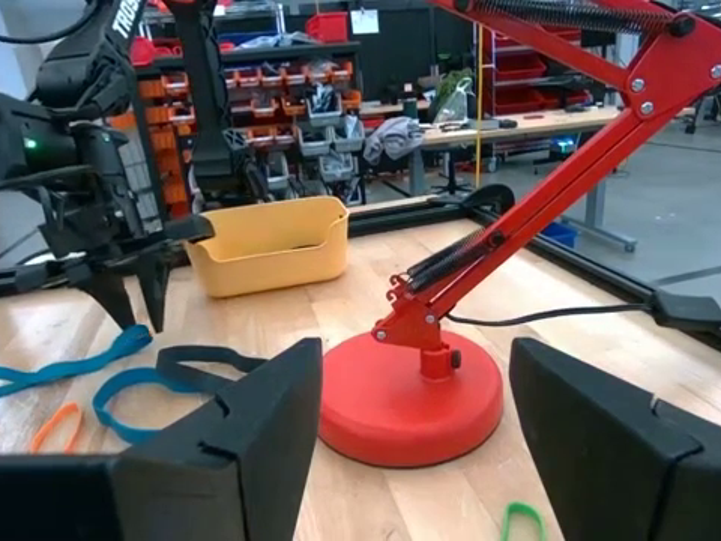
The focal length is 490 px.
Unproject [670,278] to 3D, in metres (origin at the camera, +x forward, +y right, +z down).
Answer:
(2.338, 1.511, 0.041)

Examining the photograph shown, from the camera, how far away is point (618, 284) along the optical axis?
0.496m

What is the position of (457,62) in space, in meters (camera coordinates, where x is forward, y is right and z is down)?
(3.606, 0.721, -1.545)

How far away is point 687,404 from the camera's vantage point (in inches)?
13.23

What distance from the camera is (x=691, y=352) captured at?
394 mm

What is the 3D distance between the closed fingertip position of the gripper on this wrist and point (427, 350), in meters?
0.238

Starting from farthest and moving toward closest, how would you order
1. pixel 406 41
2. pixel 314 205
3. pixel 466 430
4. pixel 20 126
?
1. pixel 406 41
2. pixel 314 205
3. pixel 20 126
4. pixel 466 430

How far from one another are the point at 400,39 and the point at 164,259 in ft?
10.848

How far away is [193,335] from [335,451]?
246 mm

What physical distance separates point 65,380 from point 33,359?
0.077m

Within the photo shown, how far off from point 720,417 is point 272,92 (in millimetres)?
2125

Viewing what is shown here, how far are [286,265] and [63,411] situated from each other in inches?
10.54

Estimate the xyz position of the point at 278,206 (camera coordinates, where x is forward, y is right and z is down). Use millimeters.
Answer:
(687, -115, -90)

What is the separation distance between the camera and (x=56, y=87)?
43.5cm

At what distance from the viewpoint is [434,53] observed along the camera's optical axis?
3.513 metres

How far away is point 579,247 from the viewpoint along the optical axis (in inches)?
112.04

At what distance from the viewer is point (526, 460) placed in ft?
1.008

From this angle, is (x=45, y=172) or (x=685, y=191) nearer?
(x=45, y=172)

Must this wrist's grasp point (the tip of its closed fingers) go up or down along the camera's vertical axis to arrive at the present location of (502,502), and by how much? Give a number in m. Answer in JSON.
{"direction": "down", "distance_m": 0.115}

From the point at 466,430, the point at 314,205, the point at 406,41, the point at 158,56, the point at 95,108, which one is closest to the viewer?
the point at 466,430

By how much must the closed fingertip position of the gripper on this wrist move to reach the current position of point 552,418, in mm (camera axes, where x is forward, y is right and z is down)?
(-23, 22, 7)

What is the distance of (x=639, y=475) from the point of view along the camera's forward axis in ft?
0.205

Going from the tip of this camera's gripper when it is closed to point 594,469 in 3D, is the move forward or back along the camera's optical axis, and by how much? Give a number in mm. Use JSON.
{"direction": "back", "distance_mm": 36}

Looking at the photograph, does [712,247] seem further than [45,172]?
Yes

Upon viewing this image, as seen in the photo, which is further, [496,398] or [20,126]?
[20,126]

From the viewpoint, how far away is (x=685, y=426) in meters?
0.065
